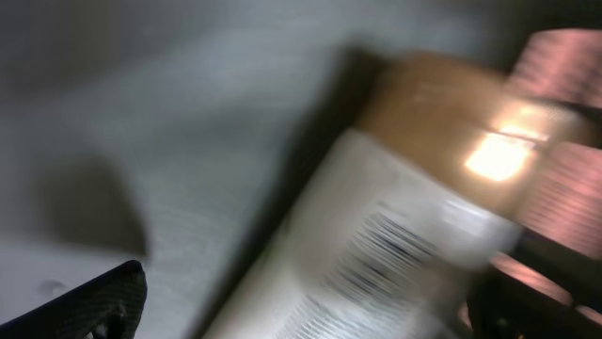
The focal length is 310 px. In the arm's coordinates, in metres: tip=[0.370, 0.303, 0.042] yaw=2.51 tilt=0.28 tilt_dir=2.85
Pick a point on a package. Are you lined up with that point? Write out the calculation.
Package: at (398, 224)
Where the gripper would land: (299, 278)
Offset right in the image ≈ 0.020 m
Offset up in the image ≈ 0.027 m
Image right, in the arm's axes = (cos(yaw), sin(yaw)) = (cos(2.51), sin(2.51)) = (-0.807, 0.590)
Image up, in the arm's axes = (-sin(yaw), cos(yaw)) = (-0.590, -0.807)
Move = offset right · image right + offset up · image up = 0.020 · (-0.807, 0.590) + 0.027 · (-0.590, -0.807) = (-0.032, -0.010) m
New position = tip + move = (0.370, 0.303) + (-0.032, -0.010) = (0.338, 0.293) m
Length of the move = √((-0.032)² + (-0.010)²) = 0.034 m
Lined up (within 0.02 m)? 0.034 ≥ 0.02, so no
